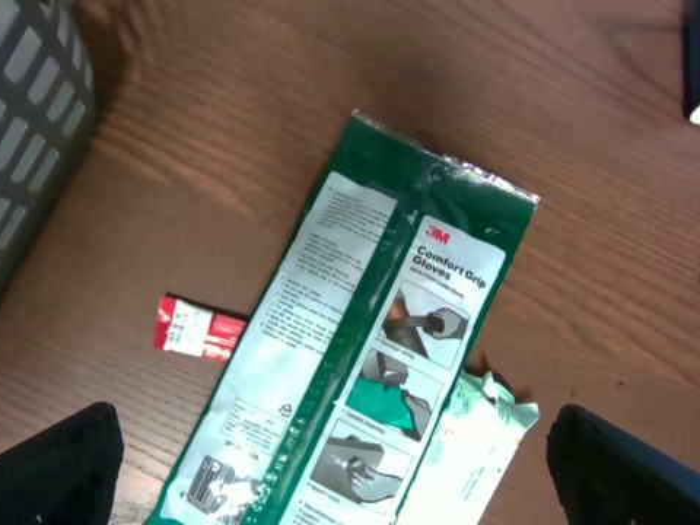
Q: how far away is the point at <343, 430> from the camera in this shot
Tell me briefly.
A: Maybe 11.3 in.
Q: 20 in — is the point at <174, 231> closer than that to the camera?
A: yes
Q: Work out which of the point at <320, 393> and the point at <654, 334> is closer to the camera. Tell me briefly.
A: The point at <320, 393>, by the look of it.
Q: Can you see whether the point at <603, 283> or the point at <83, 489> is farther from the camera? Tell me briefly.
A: The point at <603, 283> is further.
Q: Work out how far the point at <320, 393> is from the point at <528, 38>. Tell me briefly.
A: It's about 12.3 in.
